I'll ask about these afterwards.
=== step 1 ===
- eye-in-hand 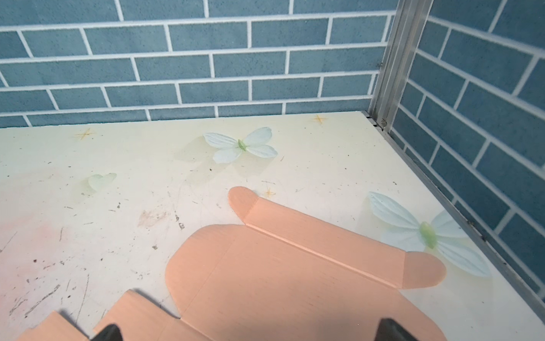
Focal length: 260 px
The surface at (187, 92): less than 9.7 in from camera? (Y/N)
N
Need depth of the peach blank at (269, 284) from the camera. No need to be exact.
approximately 8 in
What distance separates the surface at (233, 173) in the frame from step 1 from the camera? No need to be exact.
approximately 13 in
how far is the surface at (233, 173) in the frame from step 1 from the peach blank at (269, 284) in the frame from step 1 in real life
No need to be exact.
approximately 6 in
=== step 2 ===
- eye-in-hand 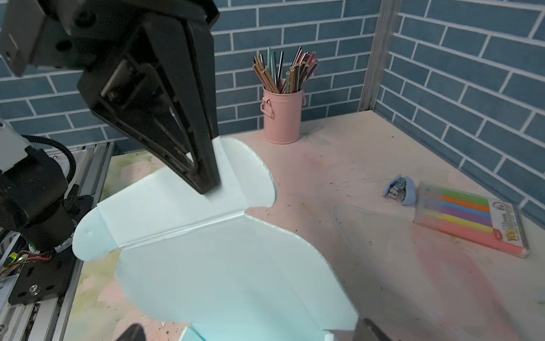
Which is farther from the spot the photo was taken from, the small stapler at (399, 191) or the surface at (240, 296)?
the small stapler at (399, 191)
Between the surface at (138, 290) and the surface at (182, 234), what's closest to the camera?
the surface at (182, 234)
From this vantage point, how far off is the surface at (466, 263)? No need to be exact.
approximately 16 in
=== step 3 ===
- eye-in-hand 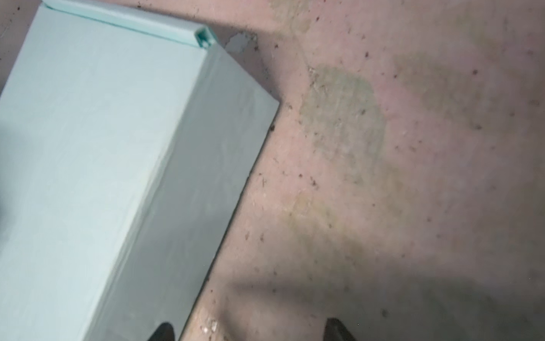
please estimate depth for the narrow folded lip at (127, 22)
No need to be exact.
approximately 4 in
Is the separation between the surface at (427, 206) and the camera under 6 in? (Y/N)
Y
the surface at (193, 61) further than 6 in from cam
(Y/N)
N
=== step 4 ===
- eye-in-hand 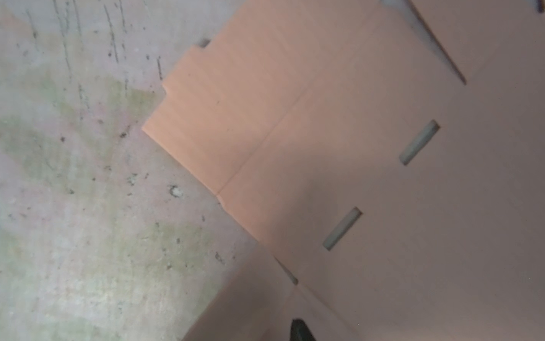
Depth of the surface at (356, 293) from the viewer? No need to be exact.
approximately 4 in
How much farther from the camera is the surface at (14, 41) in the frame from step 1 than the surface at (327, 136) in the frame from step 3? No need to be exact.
10 in
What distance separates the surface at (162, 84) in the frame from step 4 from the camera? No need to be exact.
approximately 4 in
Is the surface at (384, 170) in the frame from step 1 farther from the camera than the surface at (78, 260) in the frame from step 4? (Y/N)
Y
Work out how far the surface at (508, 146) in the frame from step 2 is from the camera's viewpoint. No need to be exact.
approximately 21 in
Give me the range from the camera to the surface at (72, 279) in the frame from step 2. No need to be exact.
approximately 13 in
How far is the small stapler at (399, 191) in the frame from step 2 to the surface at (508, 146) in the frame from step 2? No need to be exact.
approximately 9 in
